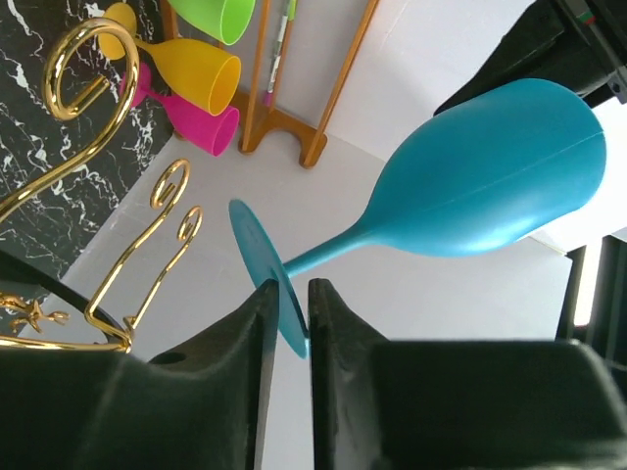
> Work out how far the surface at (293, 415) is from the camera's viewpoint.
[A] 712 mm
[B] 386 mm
[A] 712 mm
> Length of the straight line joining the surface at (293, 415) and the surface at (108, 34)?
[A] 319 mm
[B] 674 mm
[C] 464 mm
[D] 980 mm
[B] 674 mm
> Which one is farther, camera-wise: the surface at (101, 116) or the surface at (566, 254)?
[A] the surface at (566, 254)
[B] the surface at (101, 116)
[A] the surface at (566, 254)
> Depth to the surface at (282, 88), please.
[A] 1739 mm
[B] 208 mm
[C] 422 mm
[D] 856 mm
[D] 856 mm
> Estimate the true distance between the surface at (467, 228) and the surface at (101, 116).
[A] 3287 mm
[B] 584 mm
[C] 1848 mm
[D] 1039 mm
[B] 584 mm
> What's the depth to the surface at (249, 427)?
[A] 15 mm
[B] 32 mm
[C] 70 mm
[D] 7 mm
[C] 70 mm
